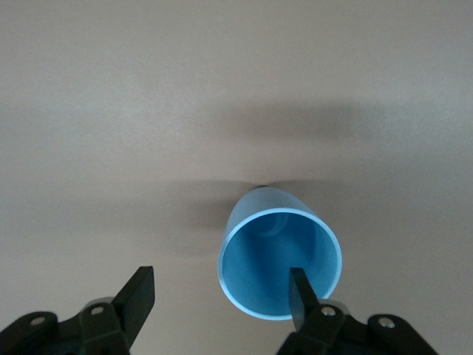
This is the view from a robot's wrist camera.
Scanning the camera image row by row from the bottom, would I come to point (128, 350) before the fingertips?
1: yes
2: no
1
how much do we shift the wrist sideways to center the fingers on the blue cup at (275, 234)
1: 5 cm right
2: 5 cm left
1
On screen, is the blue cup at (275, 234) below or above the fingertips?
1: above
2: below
1
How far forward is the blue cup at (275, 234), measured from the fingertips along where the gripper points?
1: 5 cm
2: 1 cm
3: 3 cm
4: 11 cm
4
